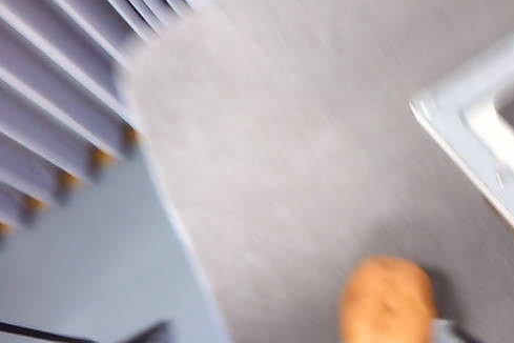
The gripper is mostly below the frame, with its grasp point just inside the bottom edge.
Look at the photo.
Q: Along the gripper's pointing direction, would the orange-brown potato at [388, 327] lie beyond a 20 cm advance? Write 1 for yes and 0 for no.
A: 0
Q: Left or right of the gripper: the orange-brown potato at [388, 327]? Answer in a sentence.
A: Relative to the end effector, the orange-brown potato at [388, 327] falls on the right.
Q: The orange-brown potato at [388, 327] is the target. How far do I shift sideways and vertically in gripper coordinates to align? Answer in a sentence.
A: The alignment correction needed for the orange-brown potato at [388, 327] in the end effector's frame is 4.7 cm right and 8.0 cm down.
